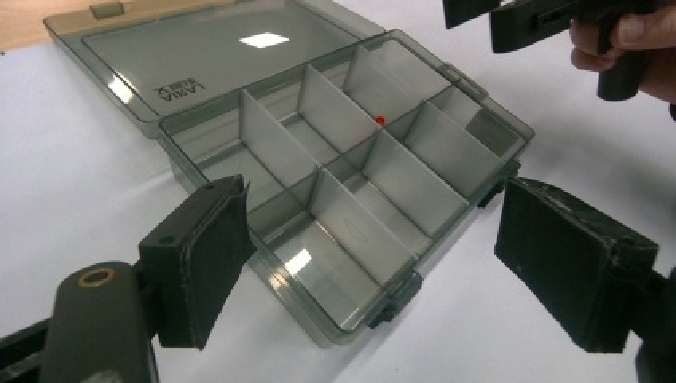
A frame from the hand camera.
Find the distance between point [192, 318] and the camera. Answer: 3 in.
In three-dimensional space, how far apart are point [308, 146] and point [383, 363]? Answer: 5 in.
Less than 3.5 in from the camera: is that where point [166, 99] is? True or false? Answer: False.
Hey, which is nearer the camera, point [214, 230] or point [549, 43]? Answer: Point [214, 230].
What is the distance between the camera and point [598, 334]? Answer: 3 in.
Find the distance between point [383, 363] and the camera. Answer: 7 in.
